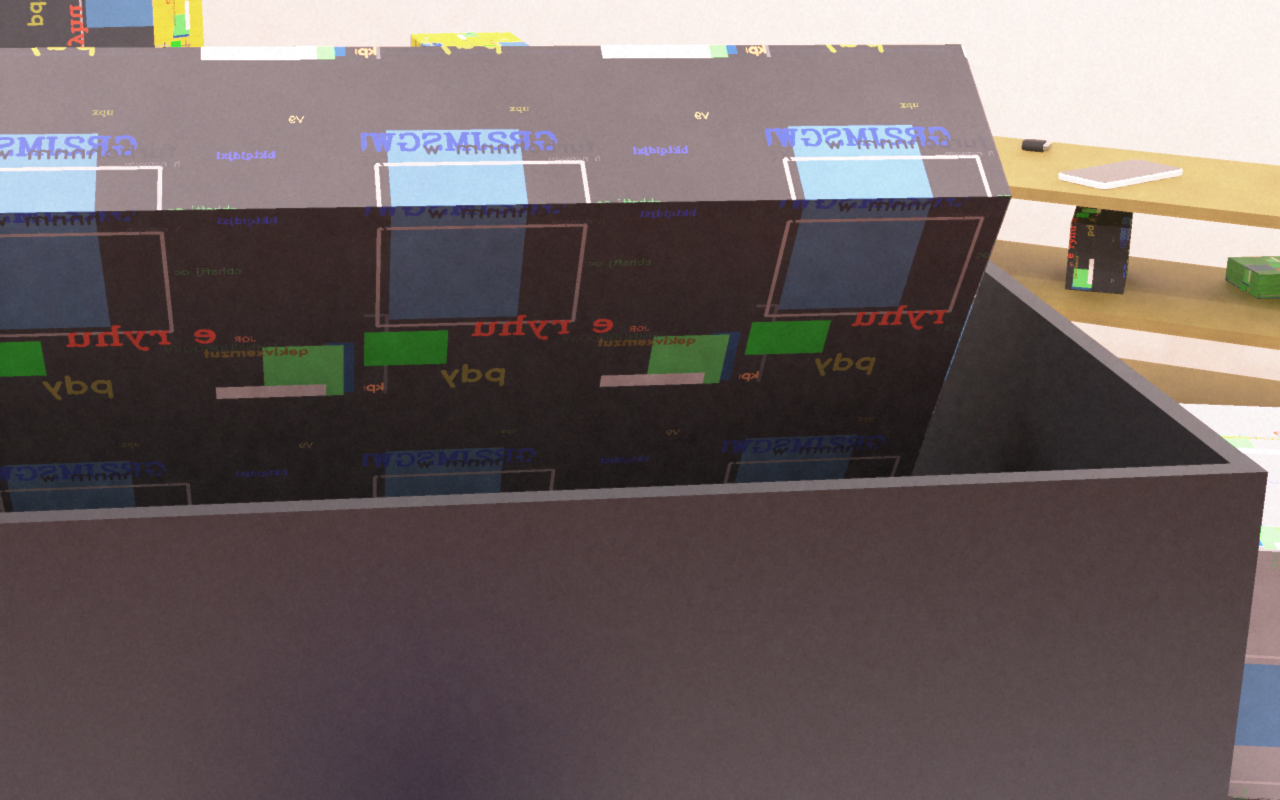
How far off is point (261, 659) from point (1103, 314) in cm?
199.6

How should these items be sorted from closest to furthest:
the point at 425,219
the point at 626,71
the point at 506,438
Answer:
the point at 425,219
the point at 626,71
the point at 506,438

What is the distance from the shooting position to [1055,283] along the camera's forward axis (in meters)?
2.460

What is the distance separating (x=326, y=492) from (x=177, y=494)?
0.138 ft

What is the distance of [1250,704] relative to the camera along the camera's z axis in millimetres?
559

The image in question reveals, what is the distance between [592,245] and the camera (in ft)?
1.716

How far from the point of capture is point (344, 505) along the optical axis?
0.437 metres

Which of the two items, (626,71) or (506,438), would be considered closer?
(626,71)

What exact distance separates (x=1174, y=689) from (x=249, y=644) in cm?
21.4

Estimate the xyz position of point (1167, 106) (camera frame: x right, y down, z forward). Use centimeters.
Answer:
(80.8, -45.0, 314.5)

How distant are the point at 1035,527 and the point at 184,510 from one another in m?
0.188

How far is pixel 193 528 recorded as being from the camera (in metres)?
0.430

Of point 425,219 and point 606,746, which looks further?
point 425,219

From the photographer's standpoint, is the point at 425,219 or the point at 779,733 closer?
the point at 779,733

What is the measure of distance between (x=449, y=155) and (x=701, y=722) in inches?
6.15

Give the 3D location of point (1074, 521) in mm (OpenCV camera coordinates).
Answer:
(98, 27, 465)

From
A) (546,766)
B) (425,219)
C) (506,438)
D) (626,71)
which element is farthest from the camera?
(506,438)

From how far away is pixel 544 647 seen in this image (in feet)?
1.484

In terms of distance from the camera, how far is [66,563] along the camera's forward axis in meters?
0.428

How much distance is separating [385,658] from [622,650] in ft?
0.171

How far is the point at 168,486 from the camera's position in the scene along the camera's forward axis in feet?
1.904

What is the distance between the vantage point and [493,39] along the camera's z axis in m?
1.280

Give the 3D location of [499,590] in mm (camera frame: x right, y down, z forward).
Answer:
(-31, 41, 446)
